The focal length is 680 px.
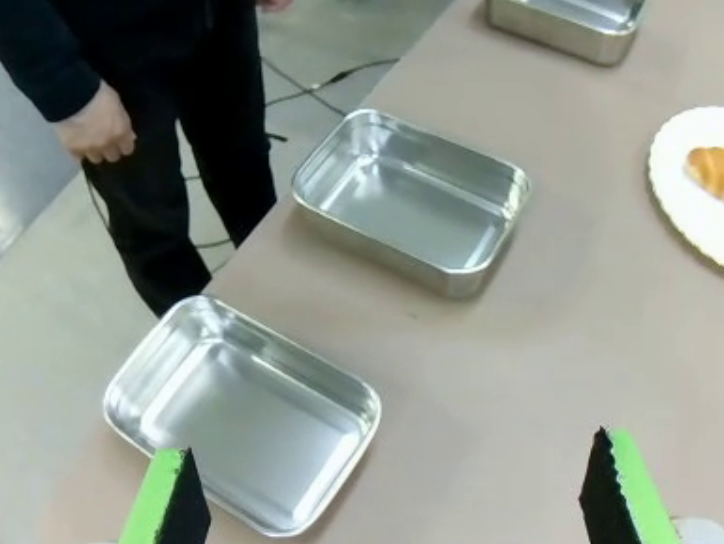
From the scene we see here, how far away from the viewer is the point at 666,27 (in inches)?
30.10

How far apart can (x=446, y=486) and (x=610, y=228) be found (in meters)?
0.284

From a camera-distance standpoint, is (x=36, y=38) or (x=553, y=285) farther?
(x=36, y=38)

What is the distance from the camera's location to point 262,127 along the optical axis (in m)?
1.240

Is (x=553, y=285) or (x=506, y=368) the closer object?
(x=506, y=368)

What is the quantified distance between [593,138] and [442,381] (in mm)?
312

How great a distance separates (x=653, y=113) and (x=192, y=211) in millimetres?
1363

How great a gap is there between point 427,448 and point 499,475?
0.188 feet

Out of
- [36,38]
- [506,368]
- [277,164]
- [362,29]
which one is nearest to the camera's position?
[506,368]

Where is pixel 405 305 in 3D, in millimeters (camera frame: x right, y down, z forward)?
(36, 28, 567)

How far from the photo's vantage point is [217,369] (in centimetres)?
53.8

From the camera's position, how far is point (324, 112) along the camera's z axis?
195.1 cm

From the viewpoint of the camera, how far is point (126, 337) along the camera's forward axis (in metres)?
1.586

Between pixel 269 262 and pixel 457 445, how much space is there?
0.228 m

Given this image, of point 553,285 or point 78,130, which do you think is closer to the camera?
point 553,285

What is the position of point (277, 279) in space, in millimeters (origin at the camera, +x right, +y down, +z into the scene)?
(-73, 6, 587)

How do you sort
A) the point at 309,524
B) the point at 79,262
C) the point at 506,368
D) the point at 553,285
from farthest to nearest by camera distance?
the point at 79,262, the point at 553,285, the point at 506,368, the point at 309,524

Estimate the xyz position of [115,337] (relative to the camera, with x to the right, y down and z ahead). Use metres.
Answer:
(-0.600, 0.160, 1.588)

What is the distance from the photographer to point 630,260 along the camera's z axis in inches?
22.88

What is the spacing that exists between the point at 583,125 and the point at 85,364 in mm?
1311

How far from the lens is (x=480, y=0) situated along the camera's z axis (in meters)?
0.795

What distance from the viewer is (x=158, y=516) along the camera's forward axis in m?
0.112

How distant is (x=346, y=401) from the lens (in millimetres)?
500
